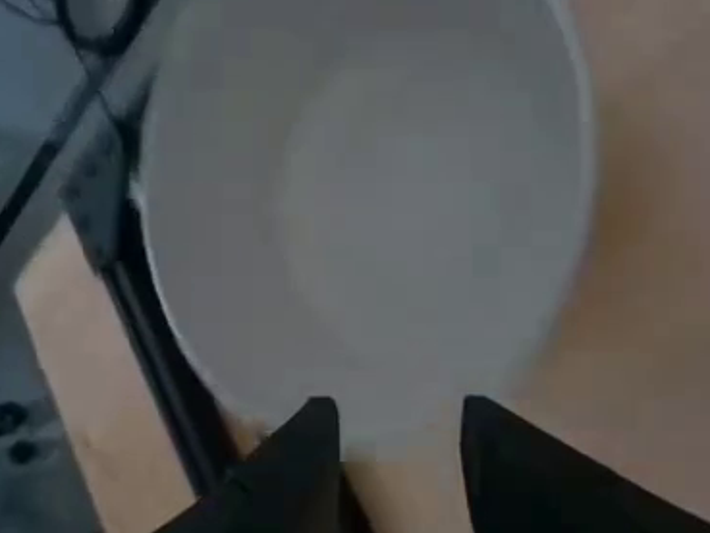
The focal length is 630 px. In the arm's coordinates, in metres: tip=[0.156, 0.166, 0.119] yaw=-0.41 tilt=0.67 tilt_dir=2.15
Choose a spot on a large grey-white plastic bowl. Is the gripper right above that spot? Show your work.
Large grey-white plastic bowl: at (365, 170)
Where the gripper would land: (584, 376)
Gap right in the picture ~ -0.087 m
Gap up in the picture ~ 0.081 m
Picture right, in the arm's axes = (cos(yaw), sin(yaw)) = (cos(-0.41), sin(-0.41)) = (0.917, -0.399)
Picture up, in the arm's axes = (-sin(yaw), cos(yaw)) = (0.399, 0.917)
Move = gap right * picture right + gap up * picture up = -0.087 * (0.917, -0.399) + 0.081 * (0.399, 0.917) = (-0.047, 0.109) m
New position = tip + move = (0.156, 0.166) + (-0.047, 0.109) = (0.109, 0.275) m
Distance to move = sqrt((-0.047)**2 + 0.109**2) = 0.119 m
Lined up (within 0.02 m)? 0.119 >= 0.02, so no
